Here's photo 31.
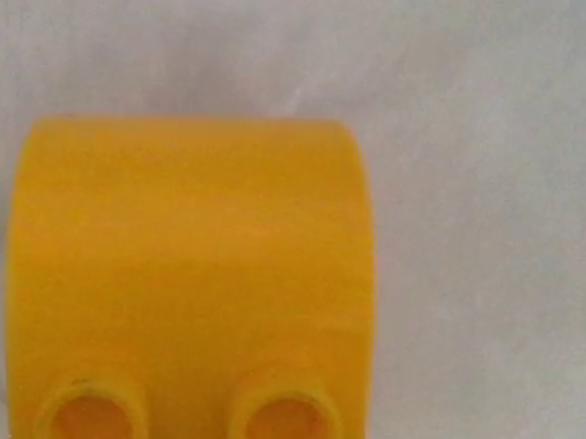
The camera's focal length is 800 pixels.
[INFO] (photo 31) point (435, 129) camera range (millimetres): 113
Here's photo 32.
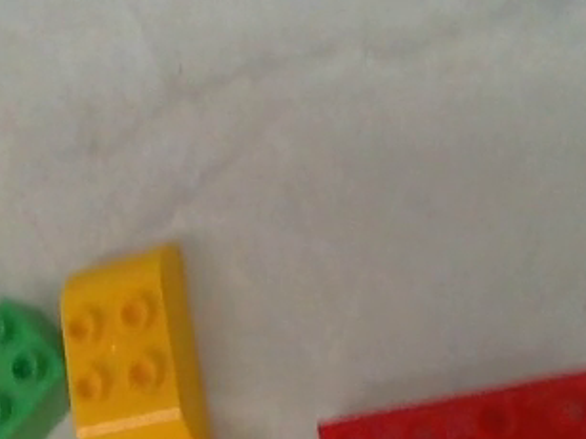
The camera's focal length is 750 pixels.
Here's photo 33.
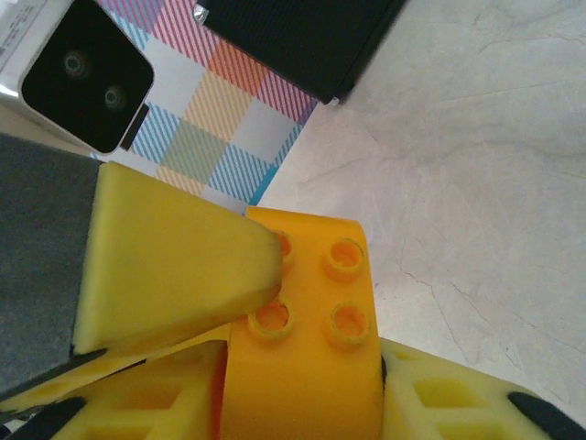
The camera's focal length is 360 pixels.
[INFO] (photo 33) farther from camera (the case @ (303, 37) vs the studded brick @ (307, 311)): case
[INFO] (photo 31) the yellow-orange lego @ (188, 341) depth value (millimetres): 67
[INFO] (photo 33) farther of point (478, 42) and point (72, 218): point (478, 42)
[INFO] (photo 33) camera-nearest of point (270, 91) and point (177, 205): point (177, 205)
